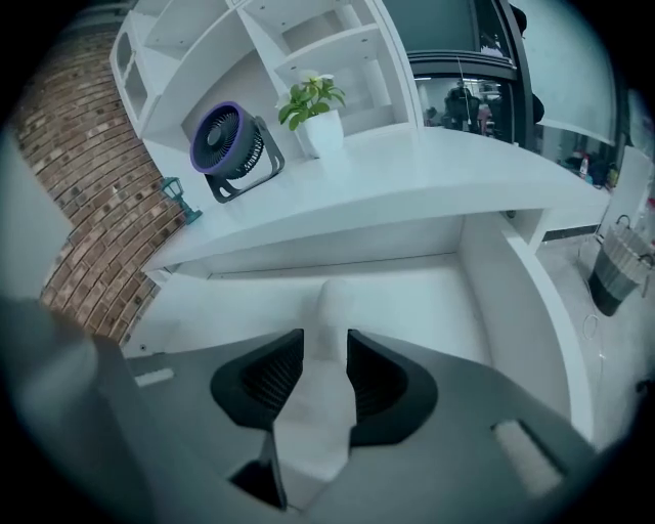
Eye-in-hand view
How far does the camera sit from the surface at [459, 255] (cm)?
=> 15.7cm.
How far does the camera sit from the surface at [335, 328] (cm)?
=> 16.1cm.
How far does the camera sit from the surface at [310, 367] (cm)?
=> 13.9cm.
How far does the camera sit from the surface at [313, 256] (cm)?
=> 21.9cm.
